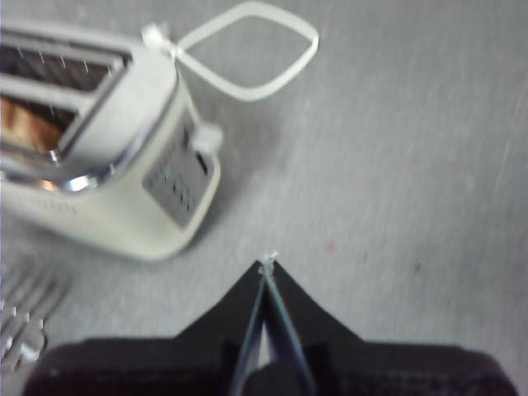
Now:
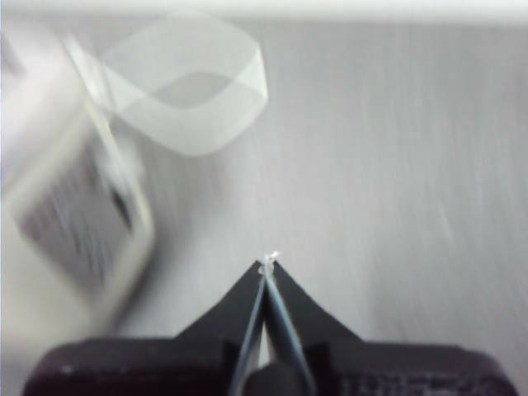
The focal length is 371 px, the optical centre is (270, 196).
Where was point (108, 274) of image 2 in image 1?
[192, 209]
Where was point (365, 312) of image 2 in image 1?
[386, 248]
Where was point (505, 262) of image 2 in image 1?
[513, 216]
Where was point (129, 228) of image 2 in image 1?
[206, 175]
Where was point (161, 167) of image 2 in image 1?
[222, 114]
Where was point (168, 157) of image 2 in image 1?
[228, 105]
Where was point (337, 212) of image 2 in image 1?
[373, 164]
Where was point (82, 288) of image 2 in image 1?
[176, 219]
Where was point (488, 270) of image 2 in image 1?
[497, 221]
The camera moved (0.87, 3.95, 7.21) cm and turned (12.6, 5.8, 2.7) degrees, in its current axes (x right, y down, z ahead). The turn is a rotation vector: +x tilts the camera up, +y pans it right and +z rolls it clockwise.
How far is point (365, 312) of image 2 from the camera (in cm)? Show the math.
Same point in image 1: (386, 248)
Lens distortion: small
Without the rotation = (386, 248) rotated by (-12.6, -5.8, -2.7) degrees = (355, 328)
Disparity in y = 328 − 312 = 16 px
Pixels from centre = 328 − 196 = 132 px
Depth = (focal length × move down − pixels from centre × move ahead) ÷ disparity = (371 × 3.95 − 132 × 7.21) ÷ 16 = (1465.45 − 951.72) ÷ 16 = 513.73 ÷ 16 = 32.1 cm
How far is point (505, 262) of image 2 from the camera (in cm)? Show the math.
Same point in image 1: (513, 216)
Lens distortion: small
Without the rotation = (513, 216) rotated by (-12.6, -5.8, -2.7) degrees = (472, 286)
Disparity in x = 472 − 505 = -33 px
Pixels from centre = 472 − 270 = 202 px
Depth = (focal length × move right − pixels from centre × move ahead) ÷ disparity = (371 × 0.87 − 202 × 7.21) ÷ (-33) = (322.77 − 1456.42) ÷ (-33) = -1133.65 ÷ (-33) = 34.4 cm
